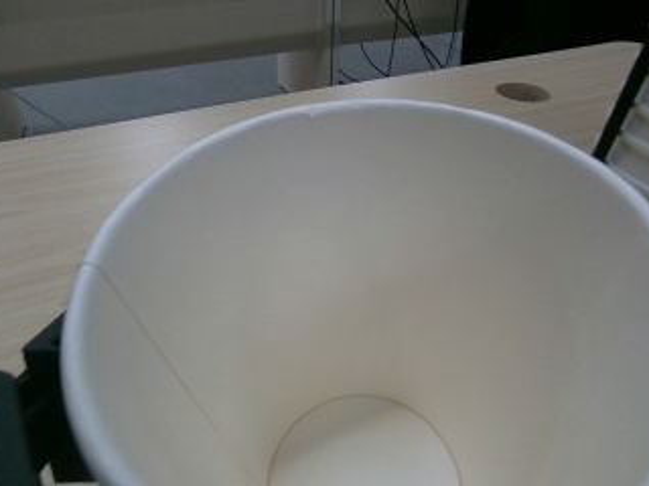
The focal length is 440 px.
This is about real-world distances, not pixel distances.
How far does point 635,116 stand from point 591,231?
15.3 centimetres

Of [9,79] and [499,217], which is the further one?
[9,79]

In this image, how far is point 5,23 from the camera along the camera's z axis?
4.111 ft

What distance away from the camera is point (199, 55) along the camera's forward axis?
1467 millimetres

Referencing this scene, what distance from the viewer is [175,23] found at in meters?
1.388

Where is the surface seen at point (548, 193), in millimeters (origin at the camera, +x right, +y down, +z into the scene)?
(45, -10, 89)

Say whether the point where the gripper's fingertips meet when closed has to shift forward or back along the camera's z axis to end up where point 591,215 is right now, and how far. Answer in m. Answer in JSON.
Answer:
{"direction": "back", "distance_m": 0.032}

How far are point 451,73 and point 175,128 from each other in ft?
0.926

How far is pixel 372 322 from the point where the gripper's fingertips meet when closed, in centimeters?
3.1

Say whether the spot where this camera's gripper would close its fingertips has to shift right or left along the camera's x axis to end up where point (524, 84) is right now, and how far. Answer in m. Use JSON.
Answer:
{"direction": "right", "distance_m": 0.188}

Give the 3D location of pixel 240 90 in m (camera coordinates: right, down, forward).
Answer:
(-0.379, -0.688, 1.969)

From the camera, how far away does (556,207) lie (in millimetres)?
88

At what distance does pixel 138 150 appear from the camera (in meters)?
0.324

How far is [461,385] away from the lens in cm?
12.8

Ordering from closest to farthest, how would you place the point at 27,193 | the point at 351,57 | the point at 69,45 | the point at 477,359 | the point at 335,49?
the point at 477,359, the point at 27,193, the point at 69,45, the point at 335,49, the point at 351,57

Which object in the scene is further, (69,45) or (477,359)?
(69,45)

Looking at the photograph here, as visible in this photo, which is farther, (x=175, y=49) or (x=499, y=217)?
(x=175, y=49)

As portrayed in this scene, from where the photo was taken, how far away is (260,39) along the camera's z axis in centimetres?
149.7

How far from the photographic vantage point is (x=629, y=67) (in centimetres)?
46.7

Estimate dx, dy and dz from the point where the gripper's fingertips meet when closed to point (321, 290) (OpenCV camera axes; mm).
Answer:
(-9, 6, 14)

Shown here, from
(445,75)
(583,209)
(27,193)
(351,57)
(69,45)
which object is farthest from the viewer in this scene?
(351,57)

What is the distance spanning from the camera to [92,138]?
0.340m

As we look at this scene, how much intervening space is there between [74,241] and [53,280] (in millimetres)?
30

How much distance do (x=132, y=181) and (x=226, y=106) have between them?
0.441 feet

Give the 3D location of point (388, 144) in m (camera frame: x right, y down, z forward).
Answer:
(0.015, -0.024, 0.107)

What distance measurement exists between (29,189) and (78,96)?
1.504 metres

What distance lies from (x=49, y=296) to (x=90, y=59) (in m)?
1.454
